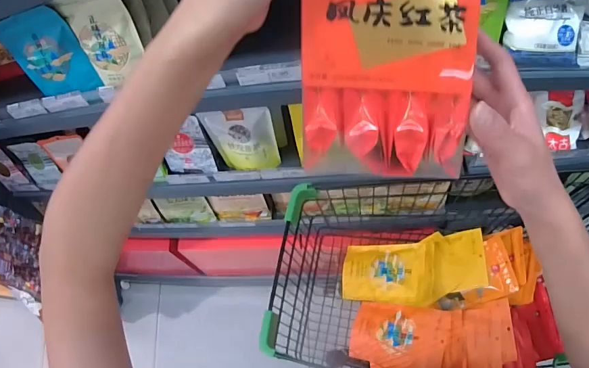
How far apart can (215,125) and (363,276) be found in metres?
0.48

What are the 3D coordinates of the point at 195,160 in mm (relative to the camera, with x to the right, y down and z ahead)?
(-208, -49, 861)

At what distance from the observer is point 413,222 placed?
946 millimetres

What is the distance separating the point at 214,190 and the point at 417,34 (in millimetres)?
770

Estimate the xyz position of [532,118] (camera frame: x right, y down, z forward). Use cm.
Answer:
(16.3, -4.3, 24.9)

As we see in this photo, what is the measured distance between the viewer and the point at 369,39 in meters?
0.22

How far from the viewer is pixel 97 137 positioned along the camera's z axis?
23.4cm

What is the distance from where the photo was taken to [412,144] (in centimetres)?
25.3

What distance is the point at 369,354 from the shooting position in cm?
87.3

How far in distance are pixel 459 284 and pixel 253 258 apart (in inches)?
22.74

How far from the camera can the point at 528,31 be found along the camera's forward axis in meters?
0.51

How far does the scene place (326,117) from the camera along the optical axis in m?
0.25

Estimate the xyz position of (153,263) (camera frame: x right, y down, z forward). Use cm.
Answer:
(-56.5, 32.0, 157.4)

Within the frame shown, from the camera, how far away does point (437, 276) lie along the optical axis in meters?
0.89

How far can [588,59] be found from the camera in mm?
531

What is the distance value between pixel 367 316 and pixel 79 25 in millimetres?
818
